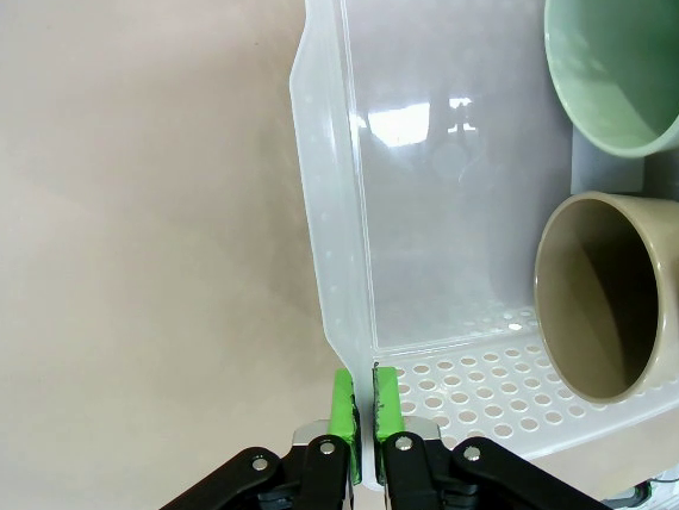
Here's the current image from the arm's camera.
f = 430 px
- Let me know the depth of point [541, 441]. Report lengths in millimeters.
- About 148 millimeters.
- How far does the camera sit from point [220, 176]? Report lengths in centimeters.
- Estimated at 17.3 centimeters.
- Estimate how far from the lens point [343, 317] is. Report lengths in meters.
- Depth: 0.115 meters.
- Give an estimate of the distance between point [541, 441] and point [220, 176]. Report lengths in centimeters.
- I'd say 17.0 centimeters.
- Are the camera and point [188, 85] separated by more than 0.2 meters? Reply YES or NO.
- NO.
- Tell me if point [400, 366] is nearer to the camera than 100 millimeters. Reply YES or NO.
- NO.
